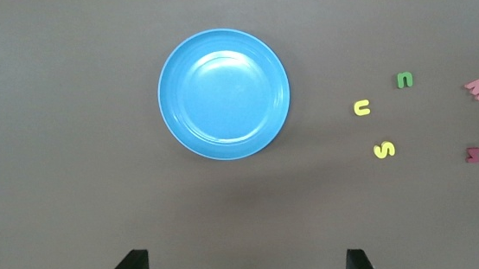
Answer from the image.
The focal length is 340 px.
- EE-frame delta to the empty blue plate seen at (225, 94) (inches): left by 2 / up by 3 / forward by 14
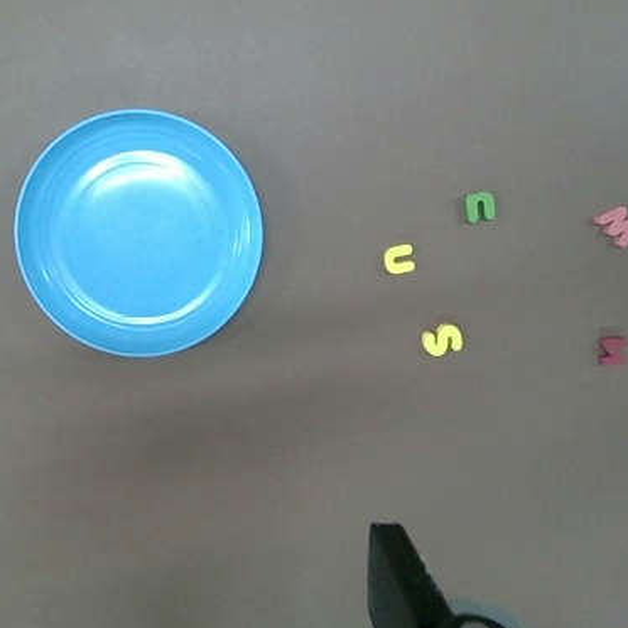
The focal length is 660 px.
- EE-frame delta to the blue plate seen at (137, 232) (inches): left by 2 / up by 3 / forward by 15
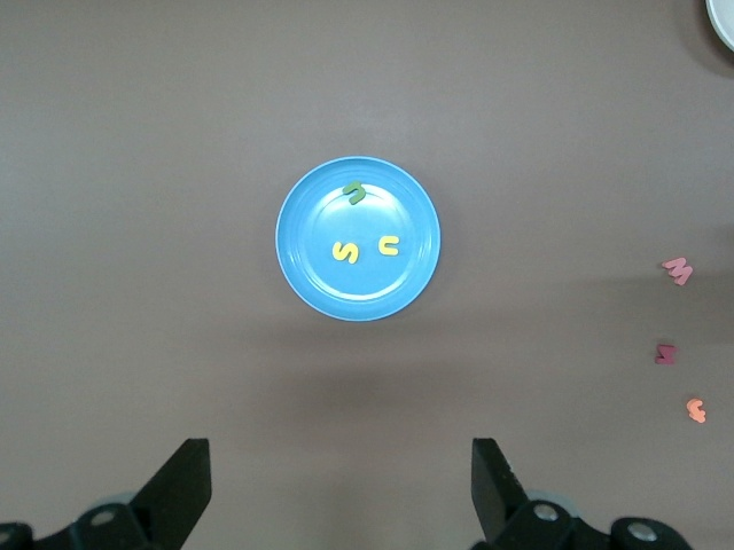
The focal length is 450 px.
- EE-frame delta to the blue plate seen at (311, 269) (inches): left by 3 / up by 2 / forward by 16
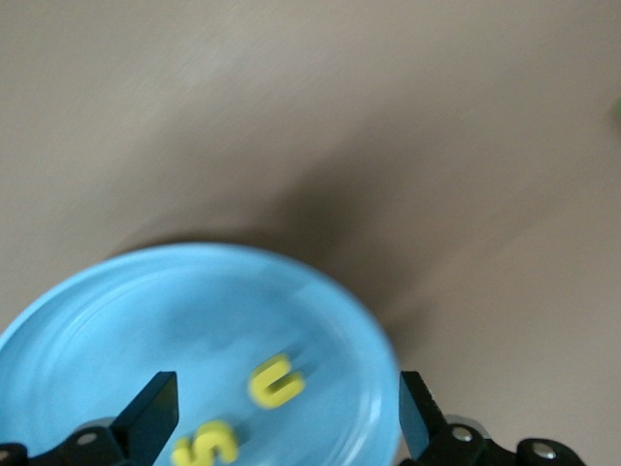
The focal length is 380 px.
- EE-frame delta to the blue plate seen at (116, 319) (inches): left by 3 / up by 1 / forward by 0
